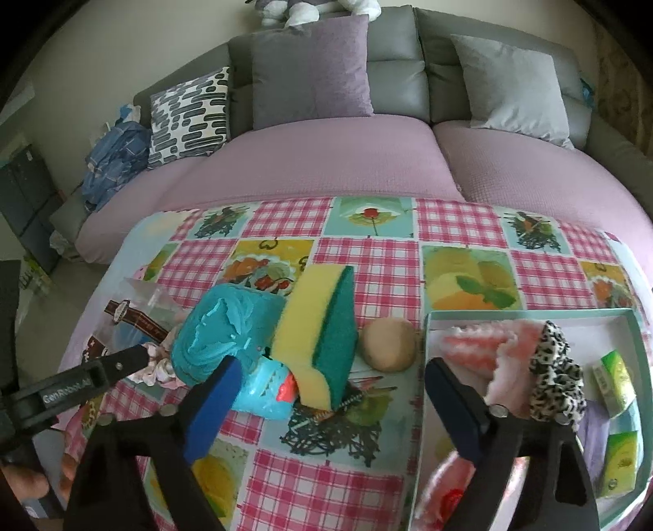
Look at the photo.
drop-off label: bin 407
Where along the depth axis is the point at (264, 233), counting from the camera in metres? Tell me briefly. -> Roughly 0.338 m from the viewpoint.
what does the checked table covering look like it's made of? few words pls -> Plastic or vinyl, by the look of it
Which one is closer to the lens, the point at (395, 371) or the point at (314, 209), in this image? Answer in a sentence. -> The point at (395, 371) is in front.
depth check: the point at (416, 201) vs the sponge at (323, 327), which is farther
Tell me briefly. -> The point at (416, 201), by depth.
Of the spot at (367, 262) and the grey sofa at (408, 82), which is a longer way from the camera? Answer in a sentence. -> The grey sofa is the farther one.
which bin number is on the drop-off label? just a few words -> Bin 407
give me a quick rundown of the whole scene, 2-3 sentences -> A table with a pink checked, fruit-print cover holds a sponge, a turquoise bundle, a round tan object and a tray of cloths and small packets. Behind it is a sofa with pink seat covers and several cushions. Dark gripper jaws reach in from the bottom, with part of a hand at the lower left.
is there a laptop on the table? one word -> No
